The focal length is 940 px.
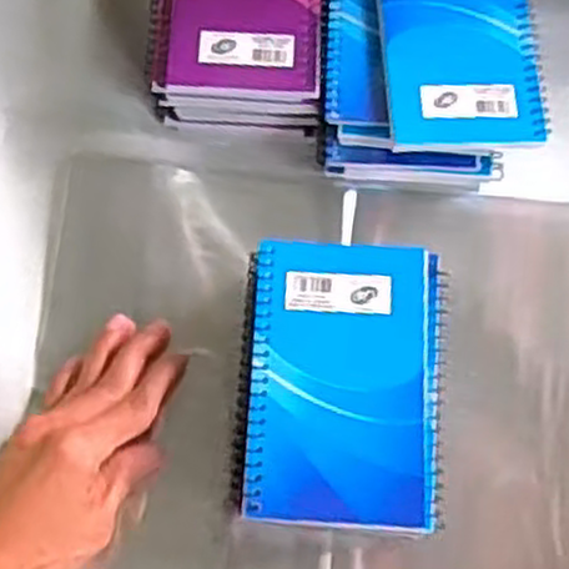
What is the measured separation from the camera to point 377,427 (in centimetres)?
43.9

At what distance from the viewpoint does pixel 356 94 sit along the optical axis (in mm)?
510

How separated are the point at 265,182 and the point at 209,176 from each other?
32 mm

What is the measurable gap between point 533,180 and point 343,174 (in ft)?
0.365

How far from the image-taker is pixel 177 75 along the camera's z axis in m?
0.504

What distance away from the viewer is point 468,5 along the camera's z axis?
52.2 centimetres

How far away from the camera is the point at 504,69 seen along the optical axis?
1.673 feet

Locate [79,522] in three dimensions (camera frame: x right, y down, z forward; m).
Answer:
(-0.092, 0.106, 0.424)

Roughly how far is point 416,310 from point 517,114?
128 mm

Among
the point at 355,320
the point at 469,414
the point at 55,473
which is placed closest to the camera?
the point at 55,473

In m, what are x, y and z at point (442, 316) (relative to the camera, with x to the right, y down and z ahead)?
(0.078, 0.016, 0.472)

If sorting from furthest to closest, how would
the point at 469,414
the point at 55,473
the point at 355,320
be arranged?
1. the point at 469,414
2. the point at 355,320
3. the point at 55,473

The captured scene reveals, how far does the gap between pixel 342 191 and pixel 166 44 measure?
12.8cm

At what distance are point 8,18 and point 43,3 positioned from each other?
2.3cm

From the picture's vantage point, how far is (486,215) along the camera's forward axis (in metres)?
0.524

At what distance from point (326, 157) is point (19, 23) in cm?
21.2

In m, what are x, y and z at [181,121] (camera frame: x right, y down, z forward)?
(-0.060, -0.095, 0.544)

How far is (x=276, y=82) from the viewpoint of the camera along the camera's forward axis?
51.0 cm

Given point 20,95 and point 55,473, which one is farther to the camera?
point 20,95

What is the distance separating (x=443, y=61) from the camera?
1.673ft

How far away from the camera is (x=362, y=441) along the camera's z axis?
0.438m

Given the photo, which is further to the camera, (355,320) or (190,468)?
(190,468)

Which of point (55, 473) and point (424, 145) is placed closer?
point (55, 473)
